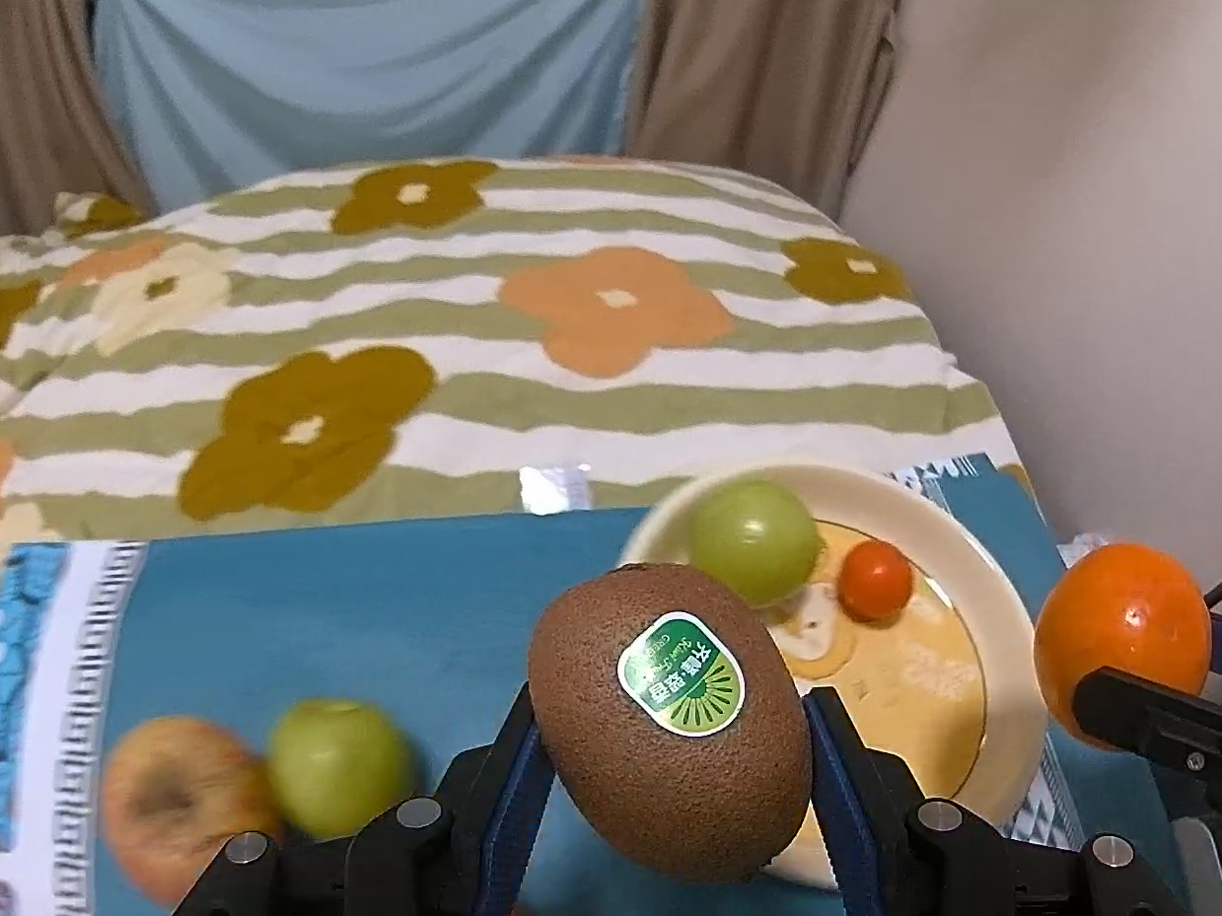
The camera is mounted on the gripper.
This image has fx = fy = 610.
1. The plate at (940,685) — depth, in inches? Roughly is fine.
Approx. 10 inches.
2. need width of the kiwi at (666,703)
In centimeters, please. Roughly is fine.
Approx. 4 centimeters.
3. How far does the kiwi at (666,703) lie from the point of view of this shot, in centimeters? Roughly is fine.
Approx. 9 centimeters.
